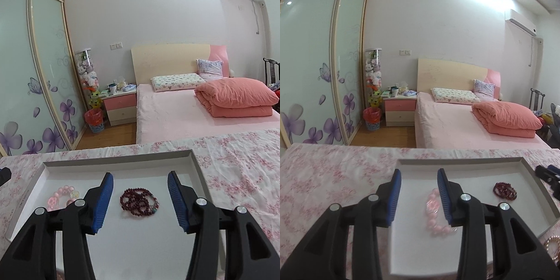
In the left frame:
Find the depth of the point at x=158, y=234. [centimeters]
Roughly 15.8 cm.
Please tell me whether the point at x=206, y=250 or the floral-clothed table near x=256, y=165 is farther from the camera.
The floral-clothed table near x=256, y=165 is farther.
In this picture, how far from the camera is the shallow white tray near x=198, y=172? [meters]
Looks like 0.205 m.
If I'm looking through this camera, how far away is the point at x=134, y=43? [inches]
Close to 66.1 in.
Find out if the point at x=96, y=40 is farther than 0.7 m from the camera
yes
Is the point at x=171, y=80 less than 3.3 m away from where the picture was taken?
yes
